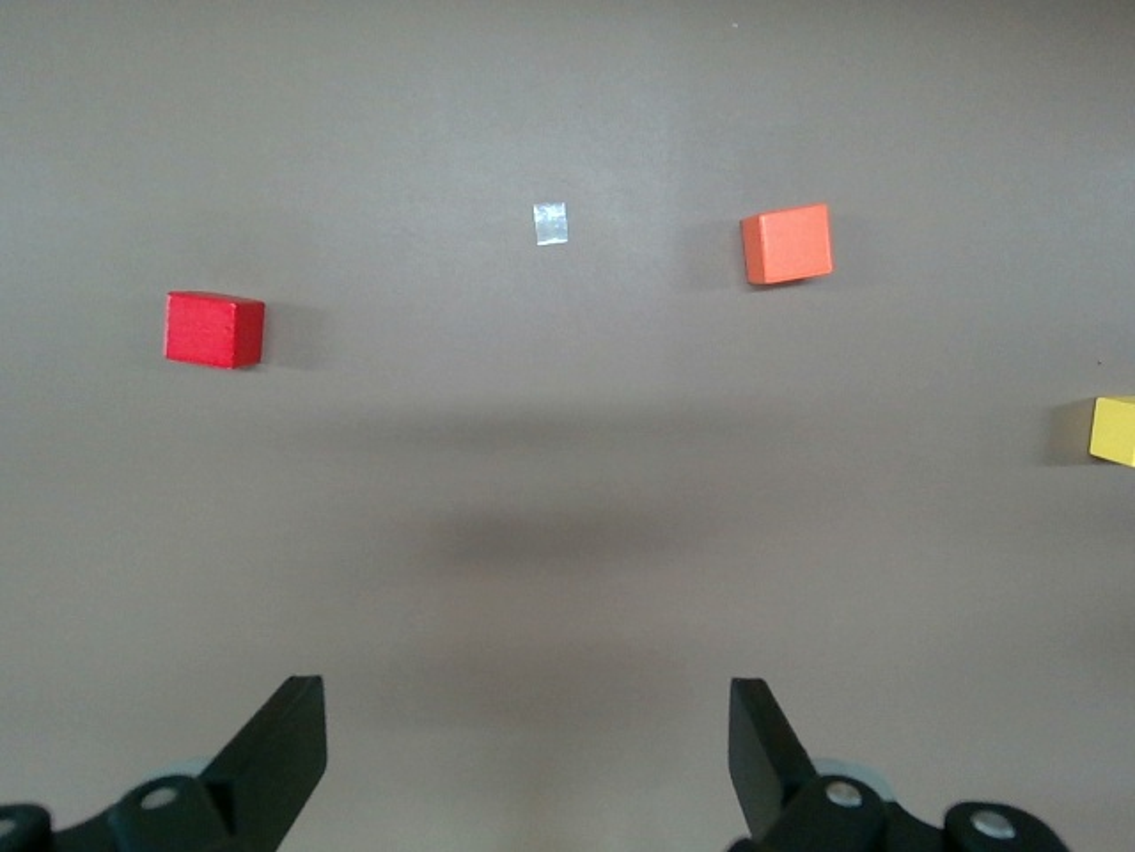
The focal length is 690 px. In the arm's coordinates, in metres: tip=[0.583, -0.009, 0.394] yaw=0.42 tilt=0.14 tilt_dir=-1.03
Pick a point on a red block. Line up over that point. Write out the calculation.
Red block: at (215, 329)
Where the gripper would land: (551, 395)
Offset right in the picture: about -0.241 m
Offset up in the picture: about 0.064 m
Picture right, in the arm's axes = (cos(yaw), sin(yaw)) = (cos(0.42), sin(0.42)) = (0.913, 0.408)
Picture up, in the arm's axes = (-sin(yaw), cos(yaw)) = (-0.408, 0.913)
Move = offset right * picture right + offset up * picture up = -0.241 * (0.913, 0.408) + 0.064 * (-0.408, 0.913) = (-0.246, -0.040) m
New position = tip + move = (0.583, -0.009) + (-0.246, -0.040) = (0.337, -0.049) m
Length of the move = sqrt((-0.246)^2 + (-0.040)^2) = 0.249 m
Lined up before the move (within 0.02 m)? 0.249 >= 0.02, so no
